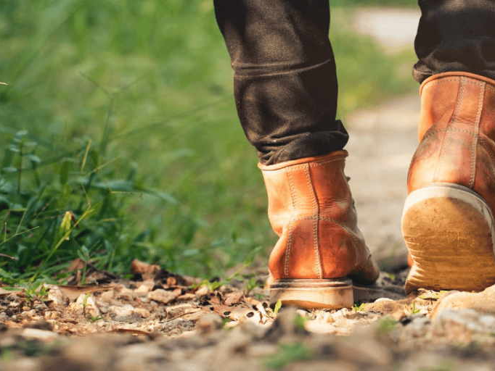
Q: Let me know the length of the boot seam at x=315, y=222. A rough figure will do.
A: About 13 cm
Q: Grasp planning: width of the boot rubber outsole at x=451, y=240? A rough figure will do.
A: About 11 cm
Q: Taking depth into account, what's the distance between the leather boot upper at x=467, y=143 and the brown leather boot at x=461, y=186? A rough figure will do.
A: About 5 cm
